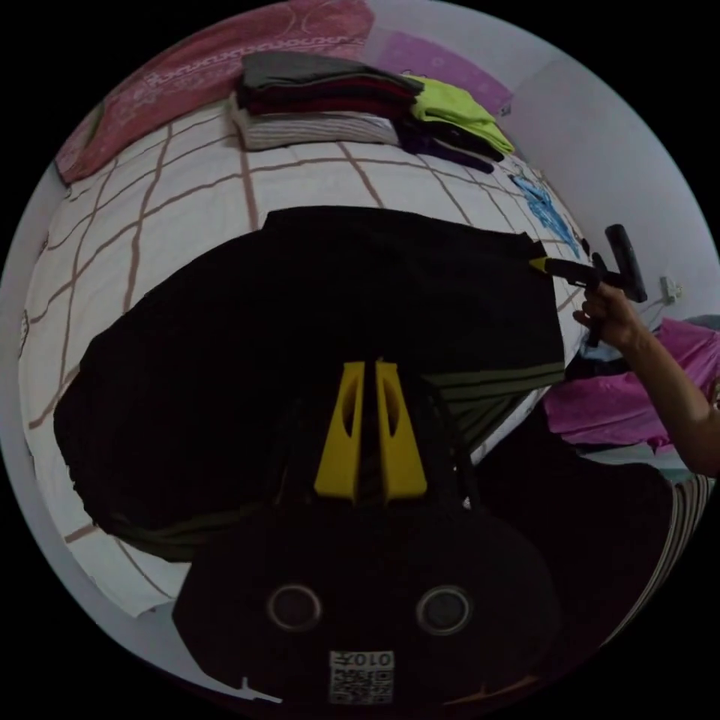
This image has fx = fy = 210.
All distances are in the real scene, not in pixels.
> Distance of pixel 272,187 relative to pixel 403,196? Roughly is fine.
22 cm
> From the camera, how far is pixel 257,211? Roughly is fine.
22 cm
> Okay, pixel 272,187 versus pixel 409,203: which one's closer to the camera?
pixel 272,187
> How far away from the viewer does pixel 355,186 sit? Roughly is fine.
27 cm
